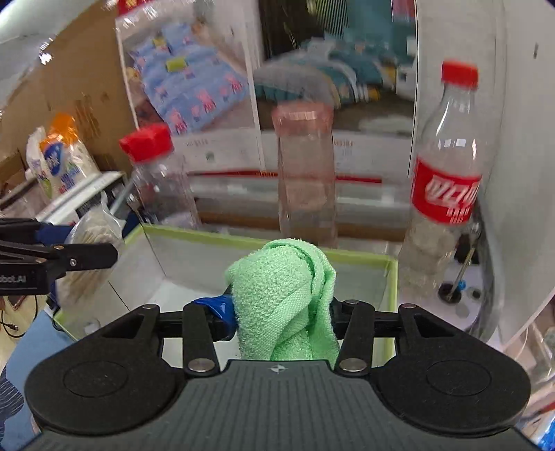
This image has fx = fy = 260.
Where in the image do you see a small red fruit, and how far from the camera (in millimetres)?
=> No small red fruit in view, so I can't say.
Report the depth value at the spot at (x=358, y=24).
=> About 209 millimeters from the camera.
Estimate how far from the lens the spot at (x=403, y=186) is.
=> Looks like 254 millimeters.
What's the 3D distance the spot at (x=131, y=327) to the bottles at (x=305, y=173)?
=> 183 millimeters
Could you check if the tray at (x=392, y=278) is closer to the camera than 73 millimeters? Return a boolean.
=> False
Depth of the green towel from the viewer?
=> Its depth is about 102 millimeters.
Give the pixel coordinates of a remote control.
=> I'd need a view that shows the remote control, and this one doesn't.
